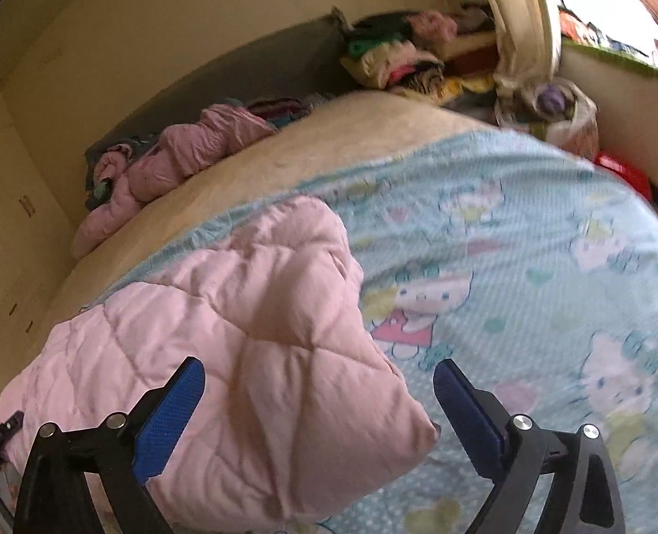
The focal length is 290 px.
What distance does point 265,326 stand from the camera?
5.81 inches

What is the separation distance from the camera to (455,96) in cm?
116.1

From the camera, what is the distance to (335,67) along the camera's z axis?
1.519 m

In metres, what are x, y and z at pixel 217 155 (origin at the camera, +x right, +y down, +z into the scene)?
(-0.511, -0.524, 1.177)

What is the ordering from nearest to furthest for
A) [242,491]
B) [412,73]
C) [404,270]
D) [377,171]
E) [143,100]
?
[242,491] → [404,270] → [377,171] → [412,73] → [143,100]

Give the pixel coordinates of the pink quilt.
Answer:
(247, 348)

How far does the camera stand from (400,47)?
1.111 metres

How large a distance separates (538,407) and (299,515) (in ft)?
0.510

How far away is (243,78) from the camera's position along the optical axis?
1.499 metres

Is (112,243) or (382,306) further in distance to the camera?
(112,243)

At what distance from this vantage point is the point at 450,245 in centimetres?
28.1

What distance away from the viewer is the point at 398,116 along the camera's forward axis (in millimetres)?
741

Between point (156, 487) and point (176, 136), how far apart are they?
1380 millimetres

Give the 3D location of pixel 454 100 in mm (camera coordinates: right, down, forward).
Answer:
(647, -860, 1177)

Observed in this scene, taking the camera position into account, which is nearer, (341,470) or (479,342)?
(341,470)

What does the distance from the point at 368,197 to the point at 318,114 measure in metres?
0.976

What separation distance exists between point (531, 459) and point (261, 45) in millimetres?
2122

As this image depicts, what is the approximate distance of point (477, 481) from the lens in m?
0.114

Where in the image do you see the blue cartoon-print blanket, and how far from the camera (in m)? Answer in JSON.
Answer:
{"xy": [530, 256], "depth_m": 0.229}
